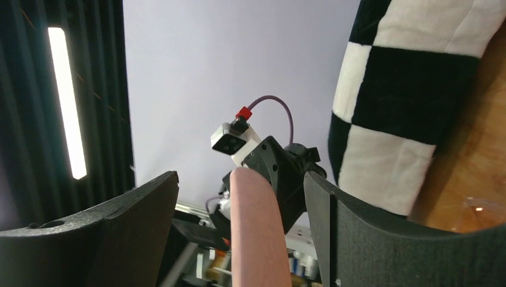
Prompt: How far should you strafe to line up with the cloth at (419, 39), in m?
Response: 0.266 metres to the right to line up with the cloth at (419, 39).

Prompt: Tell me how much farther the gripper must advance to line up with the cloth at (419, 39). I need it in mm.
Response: 296 millimetres along the approach axis.

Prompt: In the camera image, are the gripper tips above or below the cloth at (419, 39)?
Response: The gripper tips appear below the cloth at (419, 39) in the camera image.

